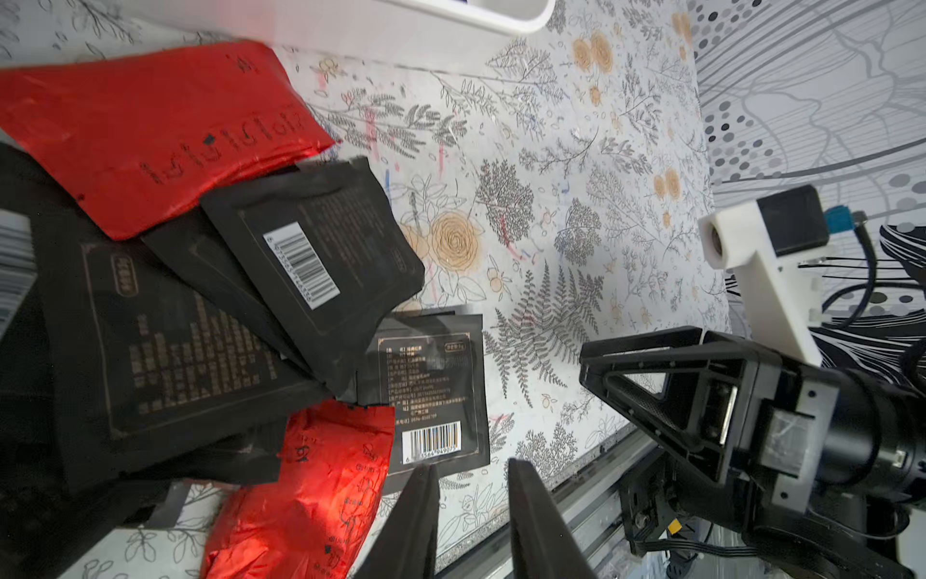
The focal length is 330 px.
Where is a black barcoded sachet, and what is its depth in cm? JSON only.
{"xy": [310, 232], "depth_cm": 15.4}
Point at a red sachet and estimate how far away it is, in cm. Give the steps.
Location: (149, 129)
Opposite edges: (156, 52), (176, 215)
Size in pixels = sqrt((176 - 156)**2 + (215 - 52)**2) = 164 px
True size ~ 5.9 cm
Distance from the camera = focal length * true size / size in pixels = 330 * 5.9 / 164 = 11.9 cm
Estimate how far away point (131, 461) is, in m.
0.098
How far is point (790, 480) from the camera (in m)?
0.146
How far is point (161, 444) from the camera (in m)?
0.104
